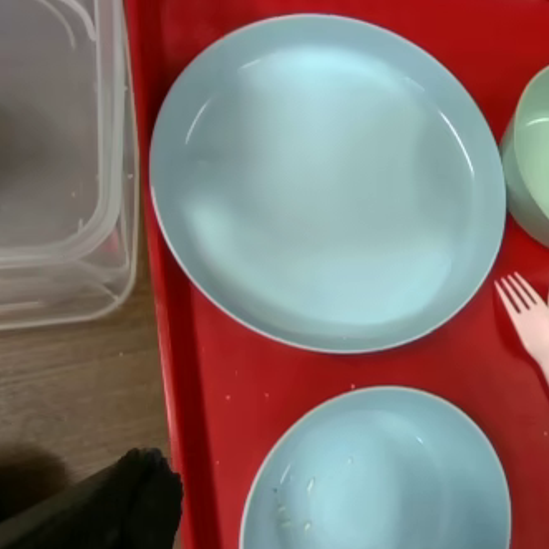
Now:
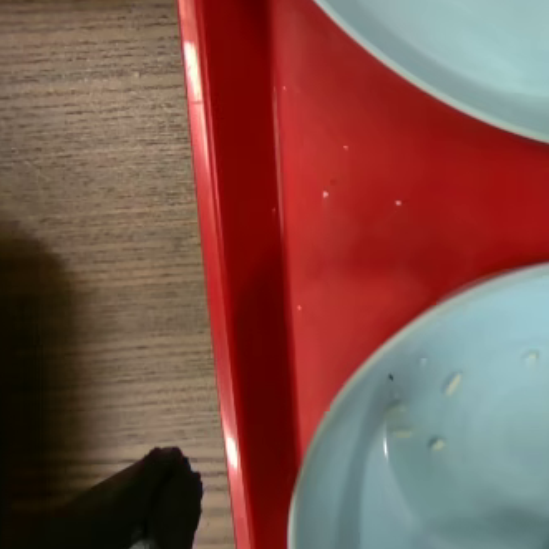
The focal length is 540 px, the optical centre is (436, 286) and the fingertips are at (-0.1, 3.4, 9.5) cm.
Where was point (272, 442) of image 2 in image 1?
out of view
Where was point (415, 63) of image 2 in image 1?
[267, 329]
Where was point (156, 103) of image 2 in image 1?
[134, 366]
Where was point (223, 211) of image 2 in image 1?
[180, 412]
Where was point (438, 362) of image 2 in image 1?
[299, 474]
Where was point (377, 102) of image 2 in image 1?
[250, 348]
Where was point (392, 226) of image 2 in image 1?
[264, 406]
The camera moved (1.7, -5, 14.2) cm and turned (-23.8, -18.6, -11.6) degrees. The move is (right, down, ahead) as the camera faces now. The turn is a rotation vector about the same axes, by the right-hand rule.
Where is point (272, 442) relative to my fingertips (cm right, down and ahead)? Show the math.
Same point in image 1: out of view, so can't triangulate
Depth by eye ≈ 14.4 cm
Right of the camera = (x − centre x) × depth ÷ focal length = (272 − 436) × 14.4 ÷ 540 = -4.4 cm
Down from the camera = (y − centre y) × depth ÷ focal length = (442 − 286) × 14.4 ÷ 540 = 4.2 cm
From the fingertips = (right, down, depth) − fingertips = (-4.4, 4.2, 14.4) − (-0.1, 3.4, 9.5) = (-4.3, 0.8, 4.9) cm
Between the fingers? no
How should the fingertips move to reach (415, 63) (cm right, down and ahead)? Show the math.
Same point in image 1: (267, 329)
Lens distortion: small
With the camera's turn undone = (267, 329) rotated by (23.8, 18.6, 11.6) degrees = (462, 82)
Disparity in x = 462 − 415 = 47 px
Pixels from centre = 462 − 436 = 26 px
Depth = (focal length × move right − pixels from centre × move ahead) ÷ disparity = (540 × 1.7 − 26 × 14.2) ÷ 47 = (918 − 369.2) ÷ 47 = 548.8 ÷ 47 = 11.7 cm
Right of the camera = (x − centre x) × depth ÷ focal length = (415 − 436) × 11.7 ÷ 540 = -0.5 cm
Down from the camera = (y − centre y) × depth ÷ focal length = (63 − 286) × 11.7 ÷ 540 = -4.8 cm
From the fingertips = (right, down, depth) − fingertips = (-0.5, -4.8, 11.7) − (-0.1, 3.4, 9.5) = (-0.4, -8.2, 2.2) cm
Between the fingers? no
